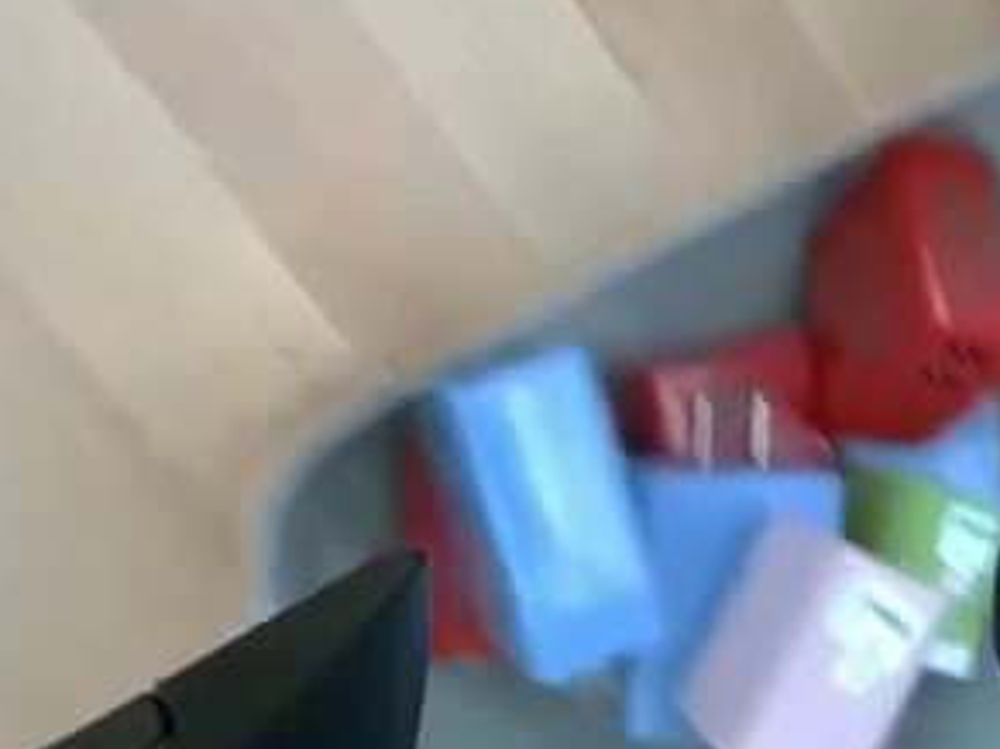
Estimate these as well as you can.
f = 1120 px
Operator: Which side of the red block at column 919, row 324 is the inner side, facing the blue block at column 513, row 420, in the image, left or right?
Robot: Left
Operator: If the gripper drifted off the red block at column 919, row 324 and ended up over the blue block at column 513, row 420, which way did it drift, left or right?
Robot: Left
